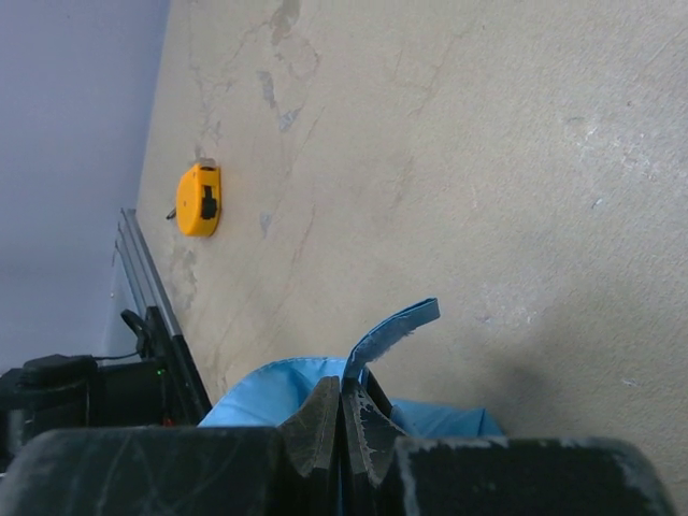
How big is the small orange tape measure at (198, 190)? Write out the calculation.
True size ~ 6.2 cm
Edges: (198, 161), (198, 237)
Apparent size = 237 - 161 = 76 px
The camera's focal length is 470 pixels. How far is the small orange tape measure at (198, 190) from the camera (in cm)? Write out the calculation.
Distance = focal length * true size / apparent size = 470 * 6.2 / 76 = 38.3 cm
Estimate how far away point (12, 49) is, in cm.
48.6
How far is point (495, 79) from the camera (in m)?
0.177
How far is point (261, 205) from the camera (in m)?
0.330
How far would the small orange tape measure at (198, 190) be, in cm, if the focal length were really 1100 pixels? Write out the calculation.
Distance = focal length * true size / apparent size = 1100 * 6.2 / 76 = 89.7 cm
